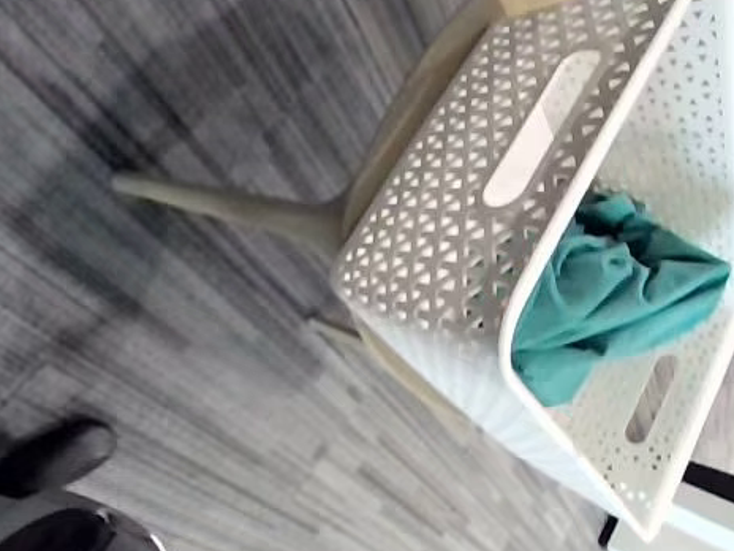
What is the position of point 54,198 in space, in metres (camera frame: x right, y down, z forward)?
(-0.363, -0.089, 0.575)

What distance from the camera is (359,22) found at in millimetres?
758

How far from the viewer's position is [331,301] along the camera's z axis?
33.76 inches

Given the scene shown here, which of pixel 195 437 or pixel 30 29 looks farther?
pixel 195 437

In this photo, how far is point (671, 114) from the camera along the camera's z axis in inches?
16.63

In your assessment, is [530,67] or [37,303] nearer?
[530,67]

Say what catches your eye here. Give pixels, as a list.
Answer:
- teal cloth (606, 295)
- basket (481, 200)

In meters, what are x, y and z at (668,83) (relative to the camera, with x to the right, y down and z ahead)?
(0.257, -0.164, 0.406)

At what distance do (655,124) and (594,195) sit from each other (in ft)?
0.280

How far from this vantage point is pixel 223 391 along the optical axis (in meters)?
0.756

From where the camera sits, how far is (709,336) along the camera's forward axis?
1.661 feet

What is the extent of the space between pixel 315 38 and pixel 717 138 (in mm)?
533

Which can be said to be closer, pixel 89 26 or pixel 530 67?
pixel 530 67

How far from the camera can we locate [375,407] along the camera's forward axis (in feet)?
3.226

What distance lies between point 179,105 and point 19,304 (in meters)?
0.308

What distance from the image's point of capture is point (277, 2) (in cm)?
67.4

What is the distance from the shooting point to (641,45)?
28.9cm

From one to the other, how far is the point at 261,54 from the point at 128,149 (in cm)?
22.1
